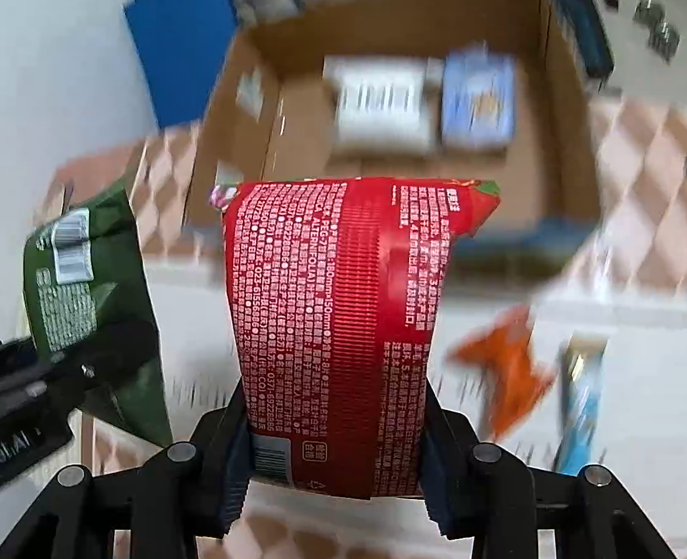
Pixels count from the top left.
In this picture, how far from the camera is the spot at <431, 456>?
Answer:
Looks like 7.8 centimetres.
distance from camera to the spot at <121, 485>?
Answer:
6.1 centimetres.
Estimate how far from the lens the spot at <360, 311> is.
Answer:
That's 7.9 centimetres.
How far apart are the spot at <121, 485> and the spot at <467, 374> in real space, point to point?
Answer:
Straight line: 26.6 centimetres.
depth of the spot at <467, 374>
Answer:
Roughly 28.3 centimetres from the viewpoint.
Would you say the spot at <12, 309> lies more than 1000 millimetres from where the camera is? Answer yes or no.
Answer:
No
